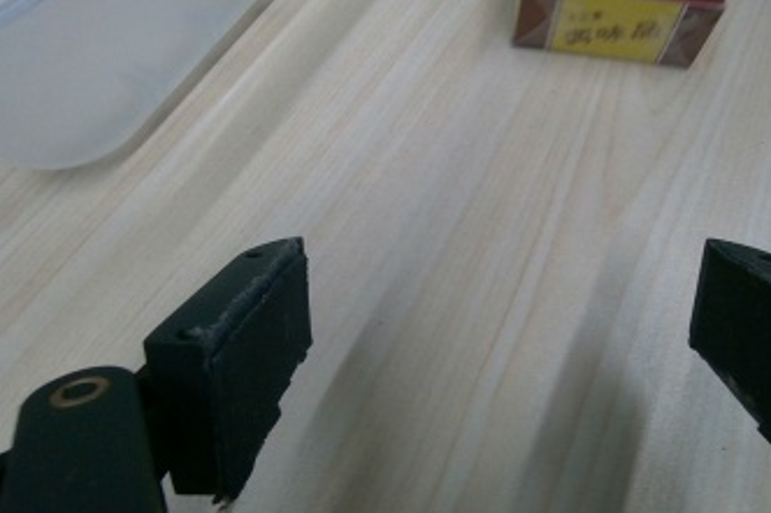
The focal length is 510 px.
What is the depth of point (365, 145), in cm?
14.6
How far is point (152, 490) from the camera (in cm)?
4.7
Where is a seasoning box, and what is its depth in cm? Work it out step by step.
Position in the image: (632, 8)
Edges: (516, 11), (721, 11)
Span in the image = 721 - 516 = 205 px
True span ≈ 5.9 cm
Depth = focal length · true span / span in the image = 510 · 5.9 / 205 = 14.7 cm
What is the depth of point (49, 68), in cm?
10.6
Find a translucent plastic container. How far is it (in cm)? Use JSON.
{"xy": [94, 29], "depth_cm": 10.9}
